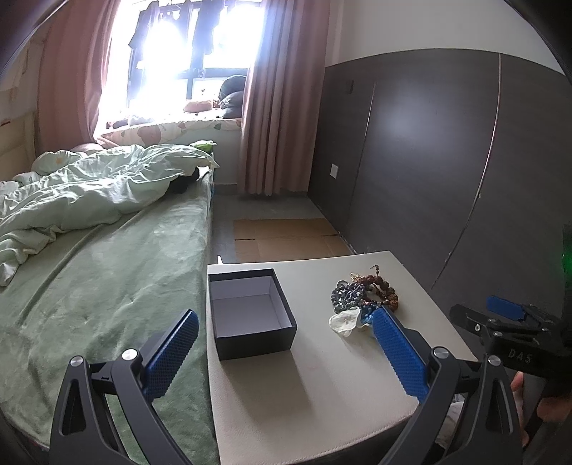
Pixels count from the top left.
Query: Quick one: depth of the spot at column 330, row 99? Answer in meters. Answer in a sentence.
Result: The spot at column 330, row 99 appears at a camera distance of 1.352 m.
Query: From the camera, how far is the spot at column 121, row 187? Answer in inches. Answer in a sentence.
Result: In this image, the depth of the spot at column 121, row 187 is roughly 21.1 in.
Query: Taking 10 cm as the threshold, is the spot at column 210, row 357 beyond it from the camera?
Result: Yep.
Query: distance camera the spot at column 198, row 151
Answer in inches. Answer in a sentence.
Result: The spot at column 198, row 151 has a depth from the camera of 30.9 in.
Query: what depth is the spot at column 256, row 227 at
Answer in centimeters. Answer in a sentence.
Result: Along the camera's viewing axis, the spot at column 256, row 227 is 142.6 cm out.
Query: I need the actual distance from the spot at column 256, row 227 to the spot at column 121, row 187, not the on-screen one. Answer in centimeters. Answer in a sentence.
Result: A string stretched from the spot at column 256, row 227 to the spot at column 121, row 187 would measure 95.2 cm.
